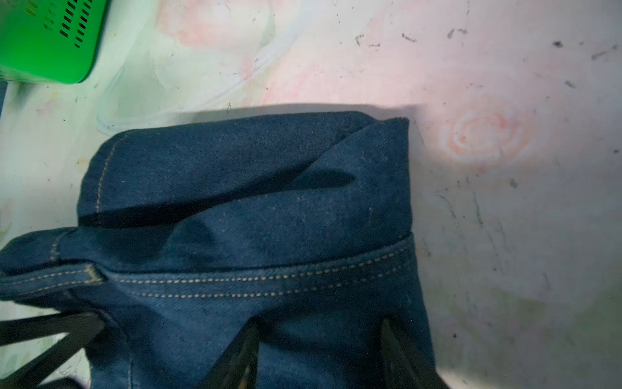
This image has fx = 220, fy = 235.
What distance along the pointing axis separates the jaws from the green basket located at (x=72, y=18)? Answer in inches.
Estimated 9.0 in.
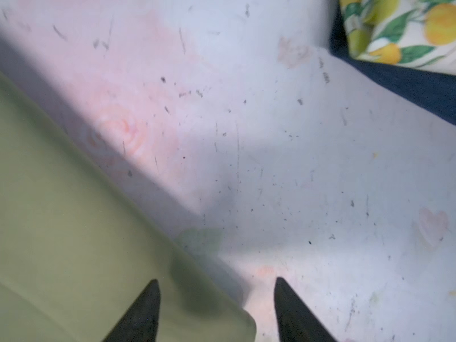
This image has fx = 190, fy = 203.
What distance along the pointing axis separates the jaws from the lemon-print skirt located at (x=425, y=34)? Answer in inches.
Estimated 3.0 in.
